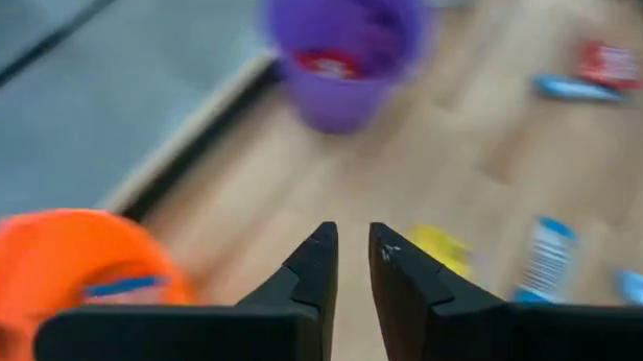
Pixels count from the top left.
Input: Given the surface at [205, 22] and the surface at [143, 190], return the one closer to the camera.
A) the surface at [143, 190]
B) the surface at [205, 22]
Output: A
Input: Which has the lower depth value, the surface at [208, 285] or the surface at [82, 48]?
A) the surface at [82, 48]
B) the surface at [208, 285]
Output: B
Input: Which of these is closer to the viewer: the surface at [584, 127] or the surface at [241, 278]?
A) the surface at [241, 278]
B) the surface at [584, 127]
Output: A
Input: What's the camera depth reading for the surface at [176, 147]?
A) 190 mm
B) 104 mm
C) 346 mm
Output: C
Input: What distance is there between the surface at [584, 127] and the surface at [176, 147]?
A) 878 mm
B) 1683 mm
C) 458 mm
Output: C
